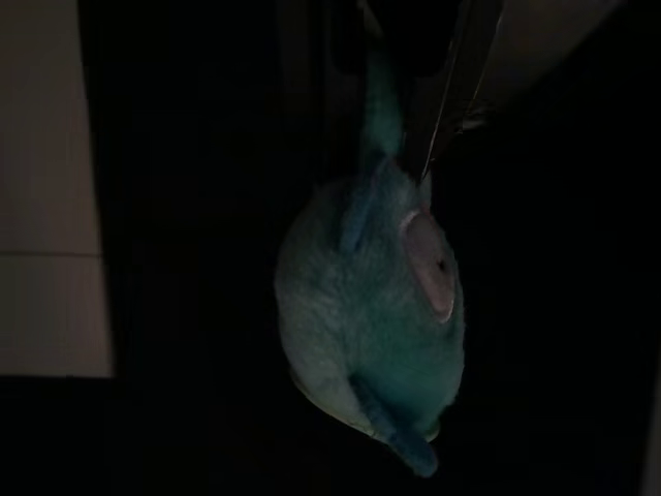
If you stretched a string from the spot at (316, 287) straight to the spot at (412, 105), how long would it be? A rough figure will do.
~4 centimetres
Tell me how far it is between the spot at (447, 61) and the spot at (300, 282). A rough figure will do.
~5 centimetres
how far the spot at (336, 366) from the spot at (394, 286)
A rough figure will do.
~2 centimetres
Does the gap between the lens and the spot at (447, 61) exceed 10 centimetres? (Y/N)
N
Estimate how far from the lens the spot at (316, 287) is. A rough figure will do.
~8 centimetres
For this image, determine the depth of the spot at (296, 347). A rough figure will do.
~8 centimetres
